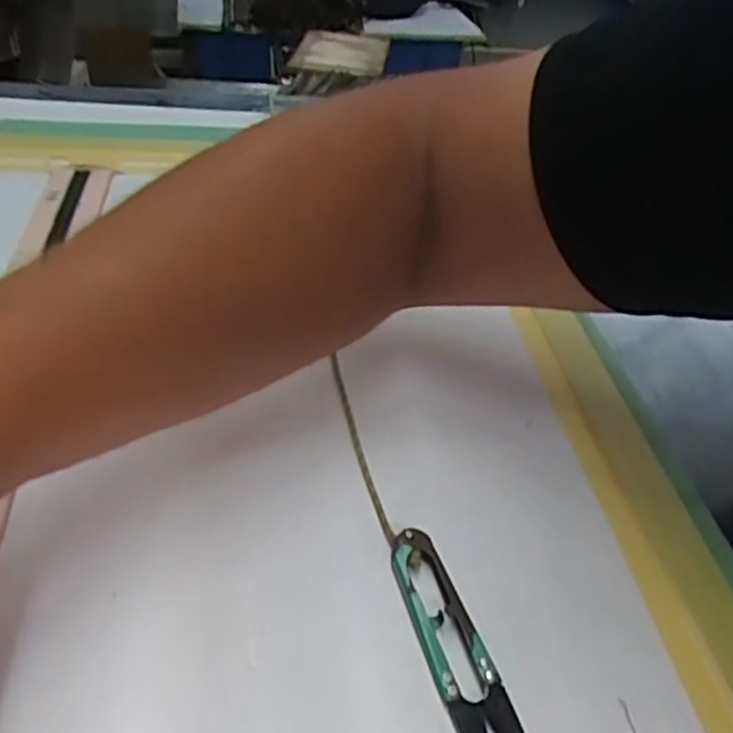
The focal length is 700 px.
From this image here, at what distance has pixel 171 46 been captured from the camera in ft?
8.124

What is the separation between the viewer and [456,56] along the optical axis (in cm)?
211.8

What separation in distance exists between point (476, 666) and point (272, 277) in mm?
164

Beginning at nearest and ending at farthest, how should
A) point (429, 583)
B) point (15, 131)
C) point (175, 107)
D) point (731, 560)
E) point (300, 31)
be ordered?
1. point (429, 583)
2. point (731, 560)
3. point (15, 131)
4. point (175, 107)
5. point (300, 31)

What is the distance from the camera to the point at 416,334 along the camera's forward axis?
40.5 cm

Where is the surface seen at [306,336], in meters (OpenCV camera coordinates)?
(-0.026, -0.012, 0.298)

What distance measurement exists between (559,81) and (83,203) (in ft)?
1.321

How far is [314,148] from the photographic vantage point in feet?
0.926

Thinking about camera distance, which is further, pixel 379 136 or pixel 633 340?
pixel 633 340

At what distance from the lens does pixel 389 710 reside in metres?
0.247

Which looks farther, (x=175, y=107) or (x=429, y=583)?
(x=175, y=107)

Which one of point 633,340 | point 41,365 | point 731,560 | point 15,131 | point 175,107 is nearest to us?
point 41,365

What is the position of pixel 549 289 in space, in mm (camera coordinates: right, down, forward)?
(82, -34, 316)

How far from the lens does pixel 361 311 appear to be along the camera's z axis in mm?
310

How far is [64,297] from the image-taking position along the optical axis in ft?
0.752

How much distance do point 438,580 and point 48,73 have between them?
1.923 meters

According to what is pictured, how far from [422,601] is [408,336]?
0.556ft

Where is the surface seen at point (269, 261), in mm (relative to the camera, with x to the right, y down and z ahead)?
(-37, -40, 267)

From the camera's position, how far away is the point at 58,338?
0.223 metres

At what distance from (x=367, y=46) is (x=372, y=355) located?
165.2 centimetres

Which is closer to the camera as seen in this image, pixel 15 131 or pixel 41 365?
pixel 41 365

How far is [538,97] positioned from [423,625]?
0.208 meters

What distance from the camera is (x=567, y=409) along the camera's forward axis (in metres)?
0.369
